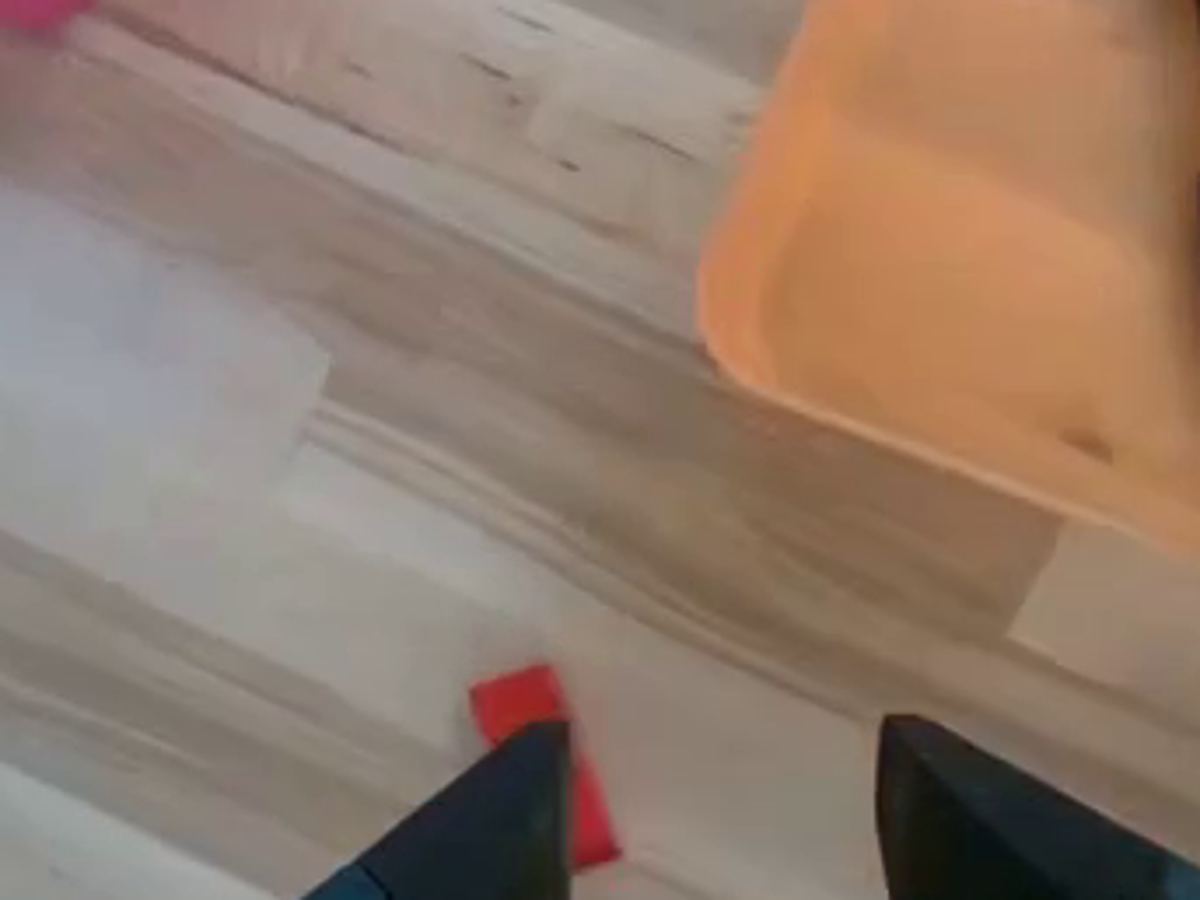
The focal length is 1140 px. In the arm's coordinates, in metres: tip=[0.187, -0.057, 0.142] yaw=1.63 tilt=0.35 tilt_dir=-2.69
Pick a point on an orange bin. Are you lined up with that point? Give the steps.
Orange bin: pixel (953, 285)
Where the gripper would land: (770, 624)
Error right in the image: about 0.041 m
Error up in the image: about 0.078 m
Image right, in the arm's axes = (cos(yaw), sin(yaw)) = (cos(1.63), sin(1.63)) = (-0.059, 0.998)
Image up, in the arm's axes = (-sin(yaw), cos(yaw)) = (-0.998, -0.059)
Move = error right * image right + error up * image up = 0.041 * (-0.059, 0.998) + 0.078 * (-0.998, -0.059) = (-0.080, 0.036) m
Goal = tip + move = (0.187, -0.057) + (-0.080, 0.036) = (0.107, -0.021) m
Length of the move = sqrt((-0.080)^2 + 0.036^2) = 0.088 m
Lined up (within 0.02 m)? 0.088 >= 0.02, so no
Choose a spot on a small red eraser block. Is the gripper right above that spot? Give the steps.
Small red eraser block: pixel (505, 691)
Where the gripper would land: (770, 624)
Error right in the image: about -0.061 m
Error up in the image: about -0.015 m
Image right, in the arm's axes = (cos(yaw), sin(yaw)) = (cos(1.63), sin(1.63)) = (-0.059, 0.998)
Image up, in the arm's axes = (-sin(yaw), cos(yaw)) = (-0.998, -0.059)
Move = error right * image right + error up * image up = -0.061 * (-0.059, 0.998) + (-0.015) * (-0.998, -0.059) = (0.019, -0.060) m
Goal = tip + move = (0.187, -0.057) + (0.019, -0.060) = (0.206, -0.117) m
Length of the move = sqrt(0.019^2 + (-0.060)^2) = 0.063 m
Lined up (within 0.02 m)? 0.063 >= 0.02, so no
